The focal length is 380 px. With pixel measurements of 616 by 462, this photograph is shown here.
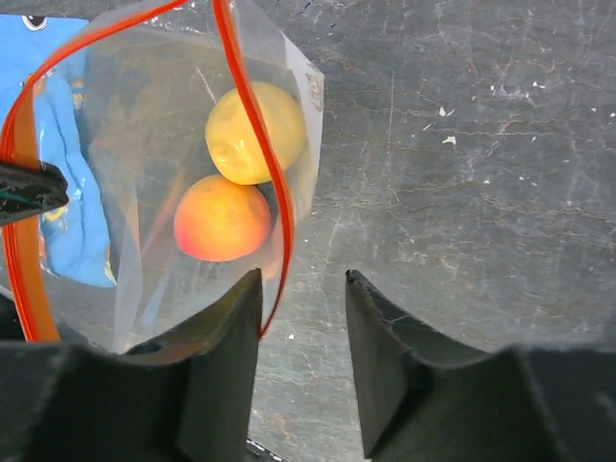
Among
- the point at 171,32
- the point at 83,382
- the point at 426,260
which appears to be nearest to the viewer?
the point at 83,382

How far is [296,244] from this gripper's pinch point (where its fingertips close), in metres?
0.211

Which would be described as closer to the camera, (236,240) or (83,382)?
(83,382)

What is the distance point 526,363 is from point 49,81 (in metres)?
0.520

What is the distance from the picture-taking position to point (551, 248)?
0.303 m

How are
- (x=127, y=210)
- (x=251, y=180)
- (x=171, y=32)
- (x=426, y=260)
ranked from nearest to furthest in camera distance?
(x=251, y=180), (x=426, y=260), (x=171, y=32), (x=127, y=210)

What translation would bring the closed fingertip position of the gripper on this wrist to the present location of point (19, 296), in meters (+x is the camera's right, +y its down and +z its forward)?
(-0.123, 0.011, 0.011)

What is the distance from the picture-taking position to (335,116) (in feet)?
1.119

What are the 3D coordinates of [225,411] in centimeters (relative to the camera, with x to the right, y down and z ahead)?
(-1.8, 3.8, 8.0)

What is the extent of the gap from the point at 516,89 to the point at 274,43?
21.4cm

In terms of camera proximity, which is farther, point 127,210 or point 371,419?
point 127,210

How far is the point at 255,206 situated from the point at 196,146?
11.7 cm

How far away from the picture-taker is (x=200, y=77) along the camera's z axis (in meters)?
0.373

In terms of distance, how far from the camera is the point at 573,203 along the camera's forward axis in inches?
11.68

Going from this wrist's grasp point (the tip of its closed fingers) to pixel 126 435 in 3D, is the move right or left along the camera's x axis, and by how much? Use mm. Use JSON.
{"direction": "left", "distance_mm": 19}

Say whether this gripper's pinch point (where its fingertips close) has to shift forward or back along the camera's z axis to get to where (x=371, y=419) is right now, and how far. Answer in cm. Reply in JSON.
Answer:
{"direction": "back", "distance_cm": 5.6}

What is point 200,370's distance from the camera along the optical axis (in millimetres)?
63

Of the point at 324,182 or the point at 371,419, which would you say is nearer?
the point at 371,419

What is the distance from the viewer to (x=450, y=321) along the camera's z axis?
0.328 metres

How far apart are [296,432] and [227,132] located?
29.6 centimetres

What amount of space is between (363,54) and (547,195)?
195 millimetres

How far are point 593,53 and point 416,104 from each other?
0.439ft

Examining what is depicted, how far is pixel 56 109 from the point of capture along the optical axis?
41.2 centimetres

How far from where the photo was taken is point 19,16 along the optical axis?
426 millimetres

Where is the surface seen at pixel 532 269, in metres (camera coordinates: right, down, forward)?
(0.186, 0.031, 0.308)

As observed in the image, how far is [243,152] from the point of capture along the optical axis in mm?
283

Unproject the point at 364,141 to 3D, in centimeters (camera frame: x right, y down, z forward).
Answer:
(5.1, -8.2, 33.6)
